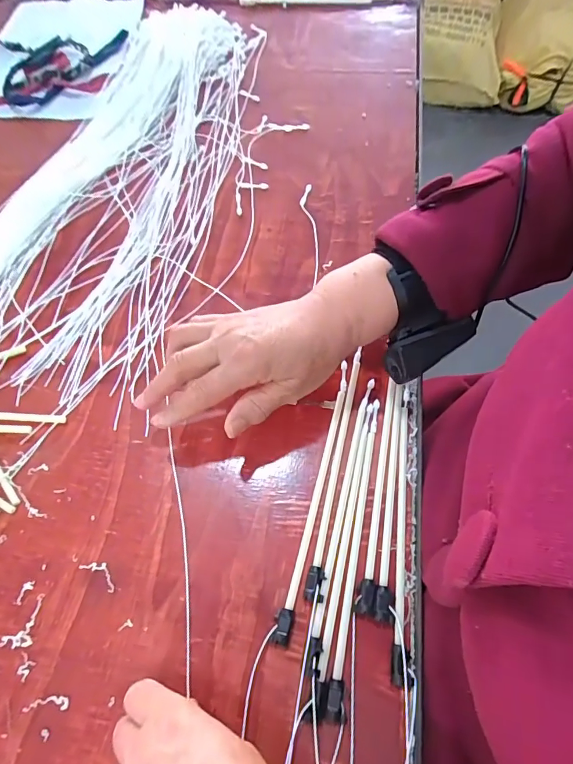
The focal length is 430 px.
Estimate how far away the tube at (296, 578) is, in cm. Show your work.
Edge pixels: (346, 363), (276, 644)
Actual size ~ 22.4 cm
Apparent size = sqrt((346 - 276)**2 + (644 - 363)**2) = 290 px
Distance from the camera = focal length * actual size / apparent size = 430 * 22.4 / 290 = 33.2 cm
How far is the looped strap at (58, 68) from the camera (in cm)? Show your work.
Edge pixels: (14, 106), (123, 29)
Actual size ~ 18.2 cm
Apparent size = sqrt((123 - 14)**2 + (106 - 29)**2) = 133 px
Distance from the camera = focal length * actual size / apparent size = 430 * 18.2 / 133 = 58.8 cm
